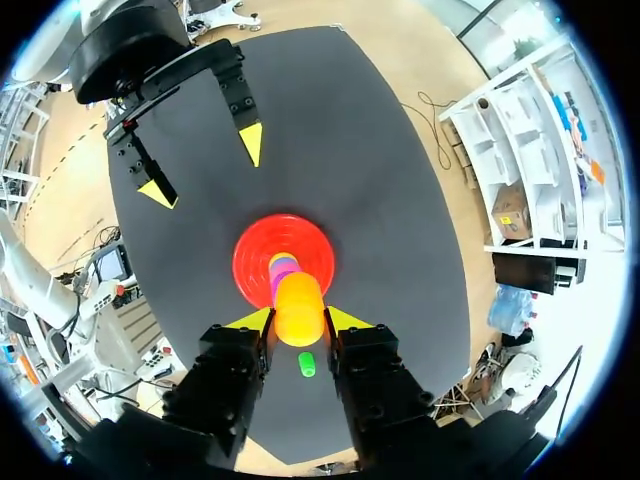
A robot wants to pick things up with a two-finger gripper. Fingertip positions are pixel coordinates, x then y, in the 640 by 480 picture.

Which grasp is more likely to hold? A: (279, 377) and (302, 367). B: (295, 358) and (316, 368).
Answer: B

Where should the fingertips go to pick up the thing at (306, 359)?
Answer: [[294, 364], [319, 359]]

